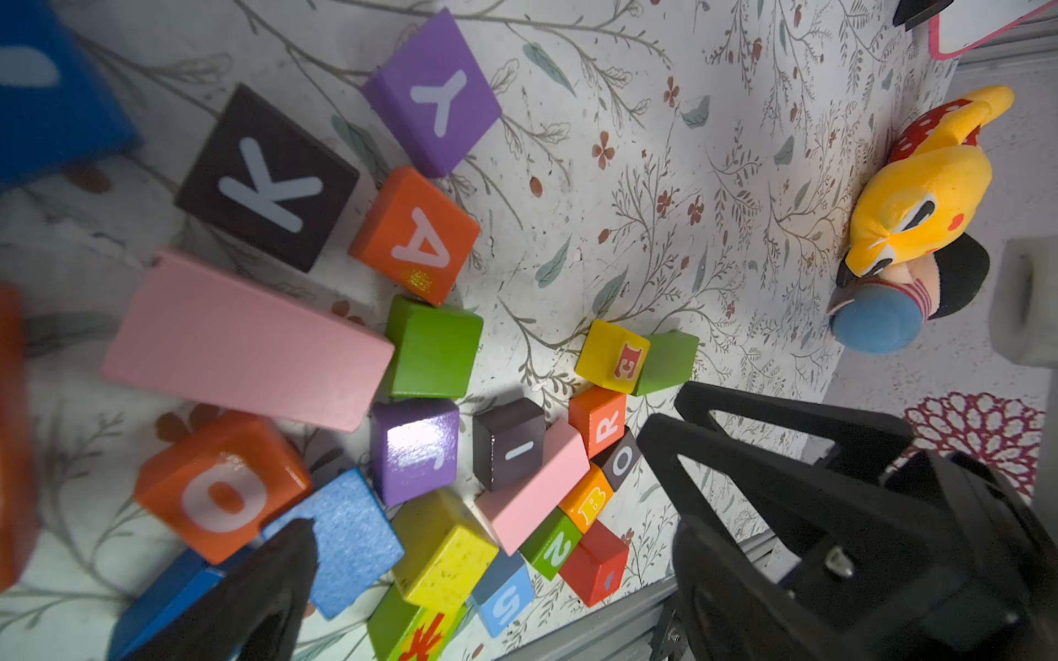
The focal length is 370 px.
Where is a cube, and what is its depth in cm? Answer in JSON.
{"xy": [222, 480], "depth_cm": 9.7}
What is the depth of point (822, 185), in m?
0.336
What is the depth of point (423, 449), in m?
0.131
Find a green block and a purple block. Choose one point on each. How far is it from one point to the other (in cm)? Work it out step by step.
Green block: at (435, 336), depth ≈ 12.3 cm
Purple block: at (431, 97), depth ≈ 10.3 cm
Gap across the image ≈ 6.3 cm
Depth gap = 12.3 − 10.3 = 2.0 cm
Straight-line distance = √(gap across the image² + depth gap²) = √(6.3² + 2.0²) = 6.6 cm
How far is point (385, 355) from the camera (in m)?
0.113
